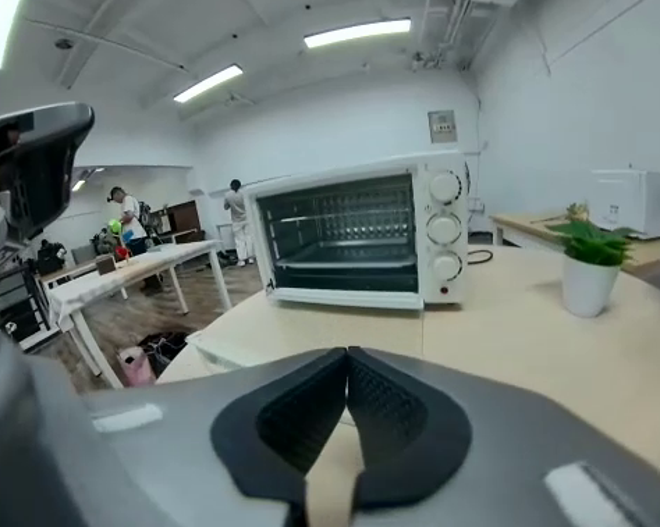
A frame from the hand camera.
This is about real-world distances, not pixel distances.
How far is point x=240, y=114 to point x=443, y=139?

Roughly 3.98 metres

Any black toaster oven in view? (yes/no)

No

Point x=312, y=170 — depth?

Roughly 3.67 metres

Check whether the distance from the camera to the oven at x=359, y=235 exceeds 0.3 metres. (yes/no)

Yes

